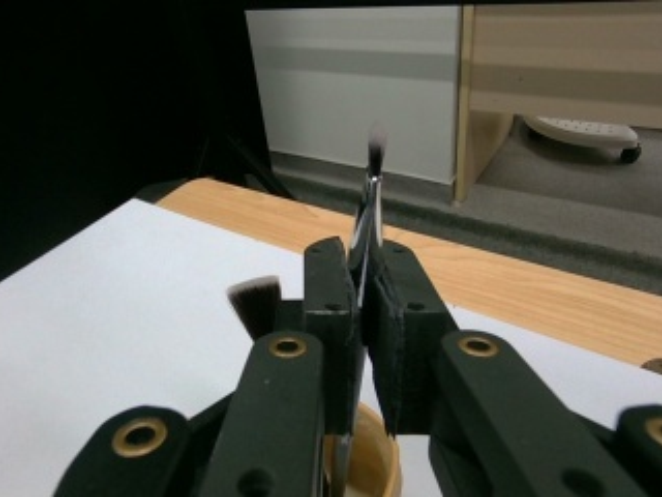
Which is farther from the spot the photo was taken from, the spot at 462,156 or the spot at 282,359?
spot at 462,156
Which is farther from the spot the photo was taken from, the spot at 586,206 or the spot at 245,394?
spot at 586,206
Which is farther from the spot the photo was taken from, the spot at 458,456 or the spot at 658,315?
spot at 658,315
So how far away from us is the spot at 478,46 in this picture? In inches, please.
49.0
